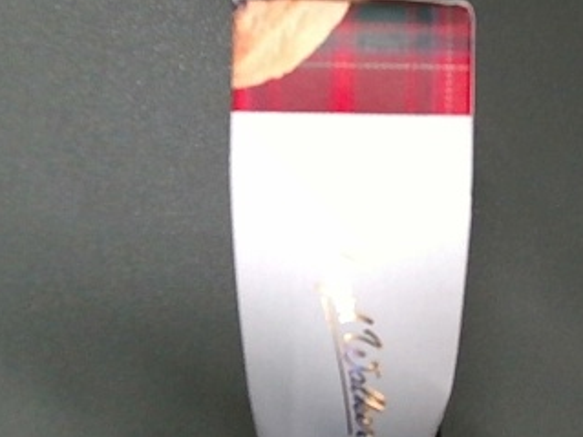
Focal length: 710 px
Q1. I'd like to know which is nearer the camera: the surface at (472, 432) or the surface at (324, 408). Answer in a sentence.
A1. It looks like the surface at (324, 408) is nearer.

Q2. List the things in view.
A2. A white package with a red tartan end and gold script, on a dark grey surface.

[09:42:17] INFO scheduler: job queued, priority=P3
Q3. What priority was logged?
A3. The logged priority was P3.

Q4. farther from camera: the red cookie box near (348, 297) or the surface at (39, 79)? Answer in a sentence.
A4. It would be the surface at (39, 79).

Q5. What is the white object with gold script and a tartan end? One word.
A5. Box

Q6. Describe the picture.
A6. A white package with shiny gold handwriting-style lettering and a red tartan section at its top end lies on a plain dark grey surface.

